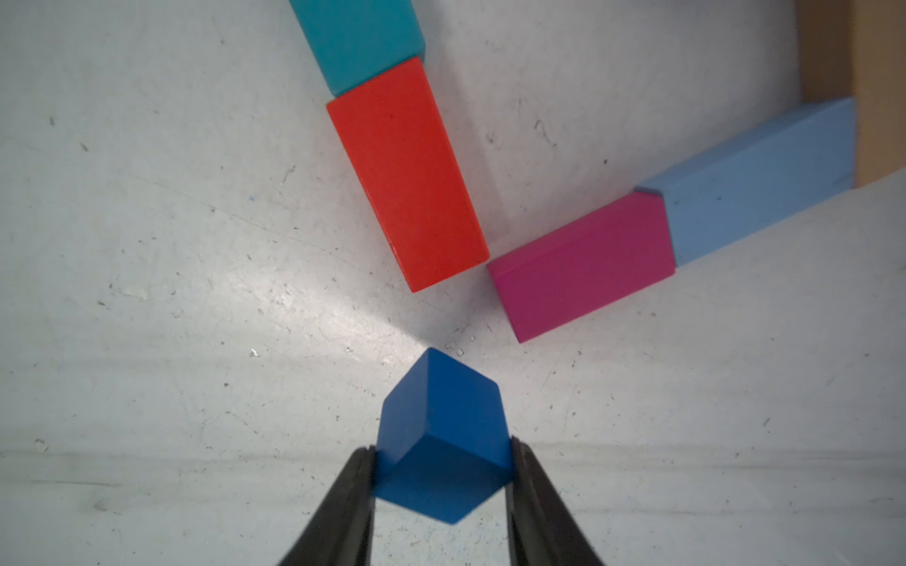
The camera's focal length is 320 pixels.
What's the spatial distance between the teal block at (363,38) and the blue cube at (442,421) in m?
0.098
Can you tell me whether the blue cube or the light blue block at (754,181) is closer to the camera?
blue cube
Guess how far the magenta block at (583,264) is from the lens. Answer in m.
0.110
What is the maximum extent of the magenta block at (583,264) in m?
0.061
